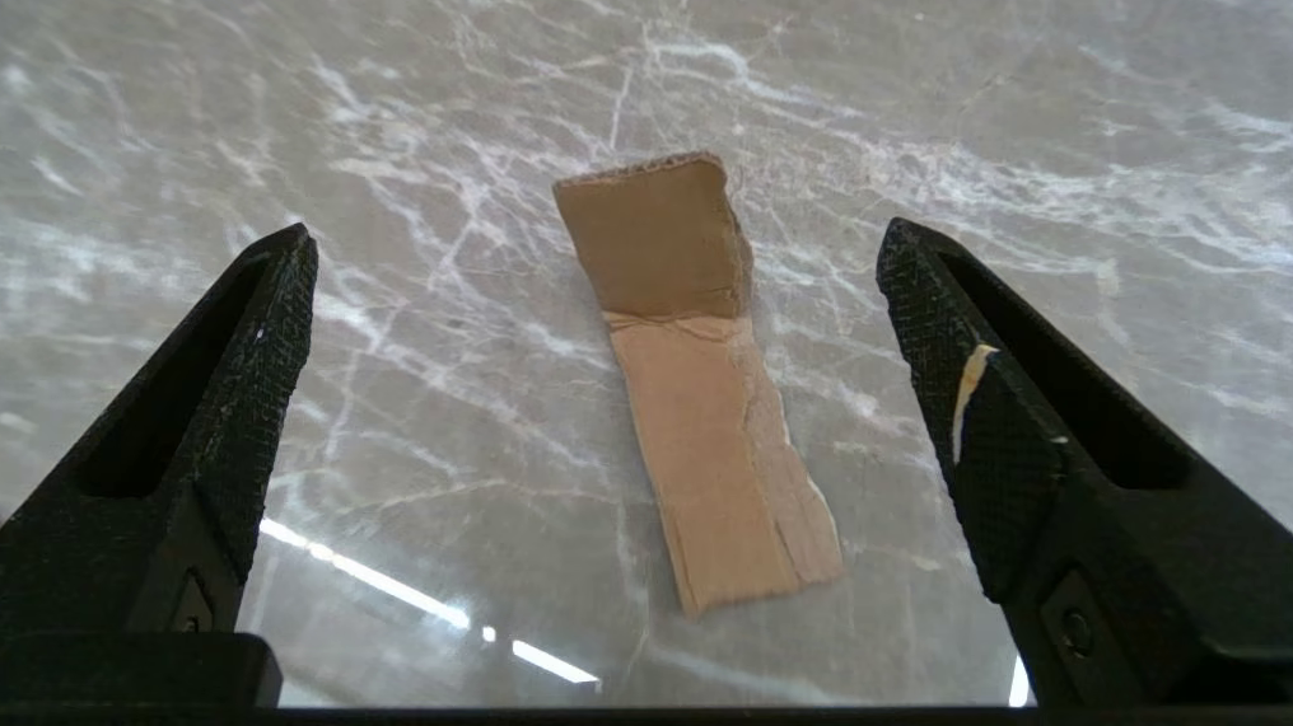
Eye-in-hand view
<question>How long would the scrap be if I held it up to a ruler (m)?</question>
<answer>0.114 m</answer>
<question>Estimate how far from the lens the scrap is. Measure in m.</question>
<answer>0.234 m</answer>
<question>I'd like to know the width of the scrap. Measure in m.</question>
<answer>0.040 m</answer>
